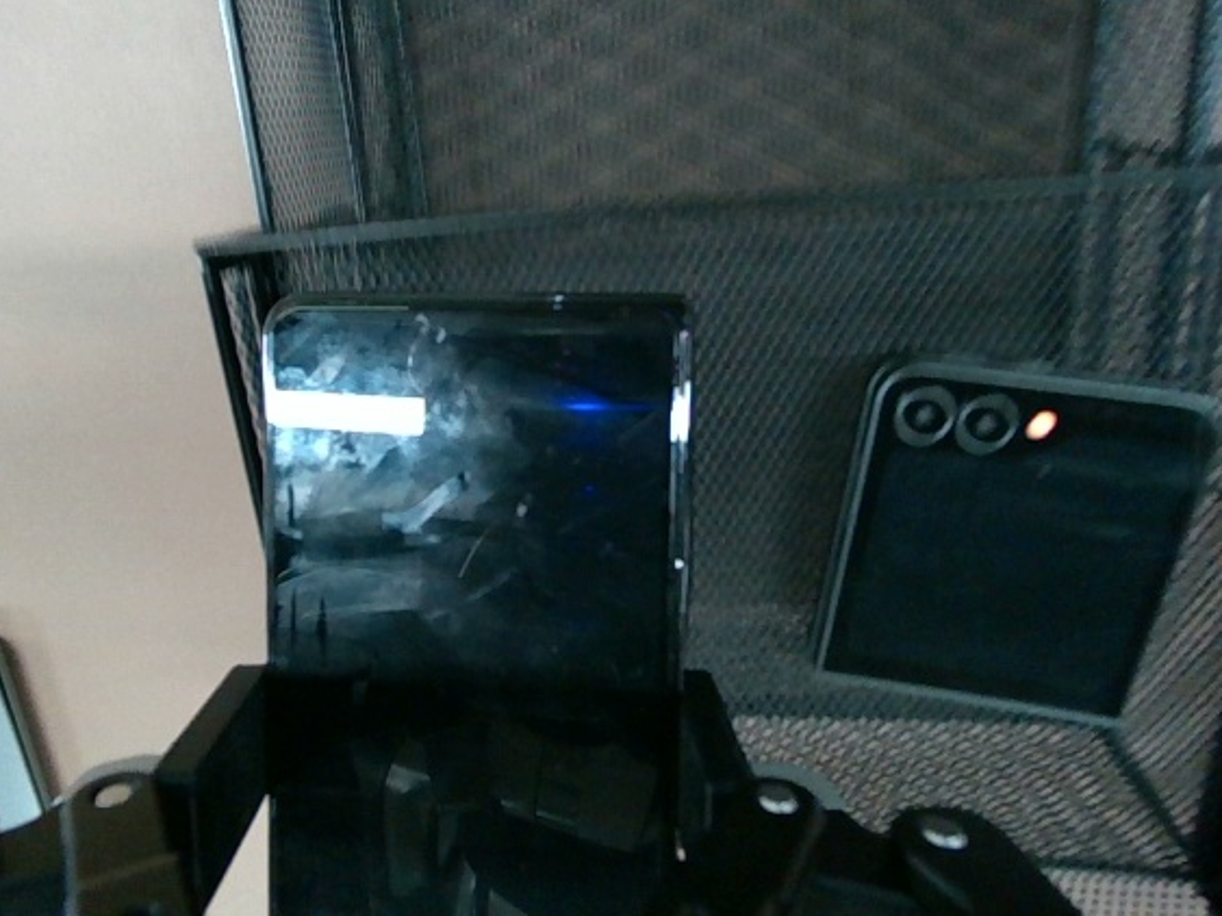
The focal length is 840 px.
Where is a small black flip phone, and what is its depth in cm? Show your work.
Position in the image: (1016, 554)
Edges: (846, 502), (1174, 566)
Size in the image = √((1174 - 846)² + (566 - 502)²) = 334 px
True size ≈ 7.3 cm
Depth = focal length × true size / size in the image = 840 × 7.3 / 334 = 18.4 cm
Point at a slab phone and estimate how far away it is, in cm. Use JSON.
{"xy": [474, 504], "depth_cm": 13.8}
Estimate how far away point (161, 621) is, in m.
0.412
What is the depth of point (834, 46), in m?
0.291
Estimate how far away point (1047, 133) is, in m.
0.289
